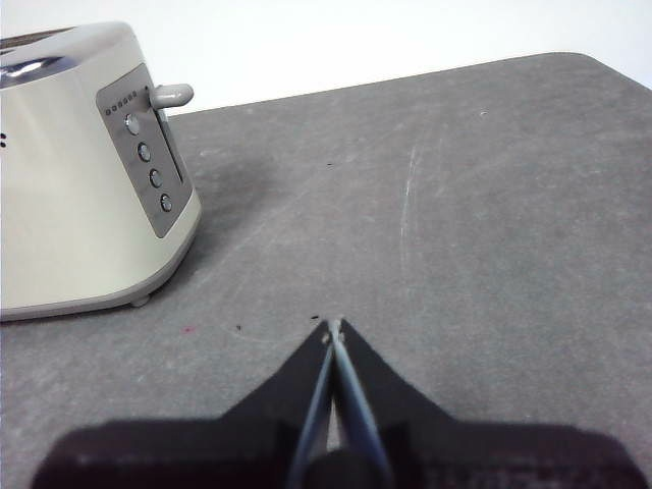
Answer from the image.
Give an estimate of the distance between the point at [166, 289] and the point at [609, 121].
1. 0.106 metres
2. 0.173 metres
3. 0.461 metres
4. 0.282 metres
3.
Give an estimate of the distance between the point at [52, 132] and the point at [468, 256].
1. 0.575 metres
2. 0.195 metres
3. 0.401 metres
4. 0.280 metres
4.
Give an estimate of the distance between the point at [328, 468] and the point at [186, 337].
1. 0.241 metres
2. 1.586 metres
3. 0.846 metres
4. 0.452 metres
1.
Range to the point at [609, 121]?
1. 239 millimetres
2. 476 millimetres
2.
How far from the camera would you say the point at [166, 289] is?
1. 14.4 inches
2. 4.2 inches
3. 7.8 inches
1.
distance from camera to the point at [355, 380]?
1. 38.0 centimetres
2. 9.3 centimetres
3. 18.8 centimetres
2.
